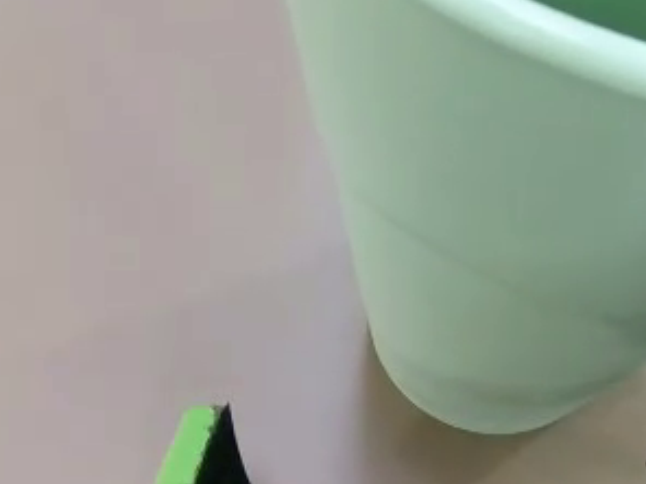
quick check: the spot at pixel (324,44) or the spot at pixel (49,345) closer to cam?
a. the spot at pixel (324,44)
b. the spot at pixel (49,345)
a. the spot at pixel (324,44)
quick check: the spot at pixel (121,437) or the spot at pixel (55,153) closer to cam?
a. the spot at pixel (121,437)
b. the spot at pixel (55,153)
a. the spot at pixel (121,437)
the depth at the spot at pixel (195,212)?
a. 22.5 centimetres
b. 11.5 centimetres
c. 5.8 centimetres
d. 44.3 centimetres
a. 22.5 centimetres
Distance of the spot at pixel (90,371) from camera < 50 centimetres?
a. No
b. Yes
b. Yes
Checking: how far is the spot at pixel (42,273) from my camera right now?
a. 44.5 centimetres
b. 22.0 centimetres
b. 22.0 centimetres
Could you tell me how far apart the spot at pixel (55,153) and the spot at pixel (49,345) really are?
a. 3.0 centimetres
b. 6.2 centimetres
b. 6.2 centimetres
